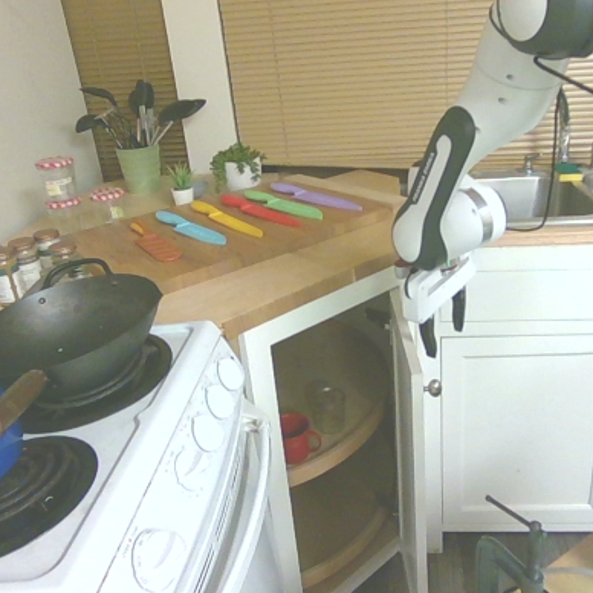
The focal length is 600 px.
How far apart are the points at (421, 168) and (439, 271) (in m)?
0.255
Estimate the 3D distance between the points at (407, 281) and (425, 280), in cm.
3.4
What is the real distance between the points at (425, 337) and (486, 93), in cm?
48.1
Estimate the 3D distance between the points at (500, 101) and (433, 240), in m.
0.212
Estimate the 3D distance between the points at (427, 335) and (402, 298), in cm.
10.4
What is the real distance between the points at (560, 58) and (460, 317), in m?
0.555
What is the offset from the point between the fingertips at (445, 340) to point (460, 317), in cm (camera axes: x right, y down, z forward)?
2.9, -4.2, 0.5
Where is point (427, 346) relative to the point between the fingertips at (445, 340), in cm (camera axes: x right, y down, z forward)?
-3.9, 0.6, -3.6
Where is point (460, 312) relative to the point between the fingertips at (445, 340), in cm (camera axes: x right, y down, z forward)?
2.8, -5.1, 0.1
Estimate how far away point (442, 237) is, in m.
0.848
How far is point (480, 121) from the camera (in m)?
0.733
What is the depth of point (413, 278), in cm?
98.7
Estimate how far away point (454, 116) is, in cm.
74.6
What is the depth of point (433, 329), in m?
1.054
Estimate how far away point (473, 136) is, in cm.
73.9
